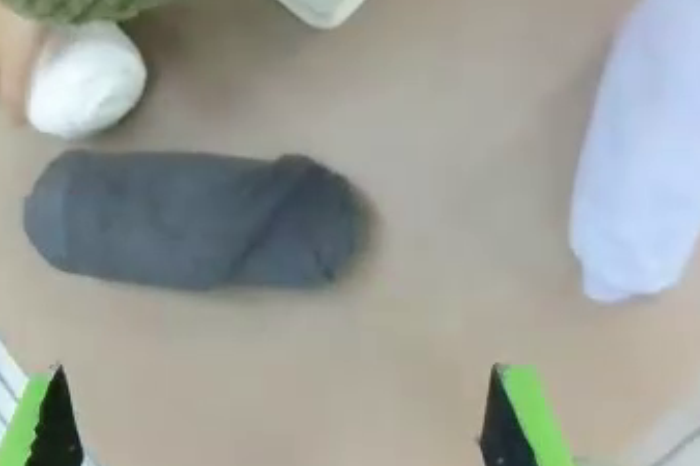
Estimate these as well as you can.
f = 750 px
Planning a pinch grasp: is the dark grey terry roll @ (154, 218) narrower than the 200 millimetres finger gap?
Yep.

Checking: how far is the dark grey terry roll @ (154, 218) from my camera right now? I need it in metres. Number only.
0.435

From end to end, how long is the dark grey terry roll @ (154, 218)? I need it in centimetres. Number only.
20.9

